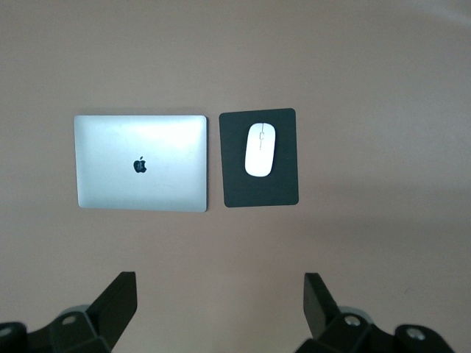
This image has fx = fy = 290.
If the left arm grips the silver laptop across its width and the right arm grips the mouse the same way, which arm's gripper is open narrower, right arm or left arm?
right arm

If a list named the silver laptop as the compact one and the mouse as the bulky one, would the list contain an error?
yes

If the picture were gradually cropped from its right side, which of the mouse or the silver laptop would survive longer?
the silver laptop

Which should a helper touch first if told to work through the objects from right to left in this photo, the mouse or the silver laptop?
the mouse

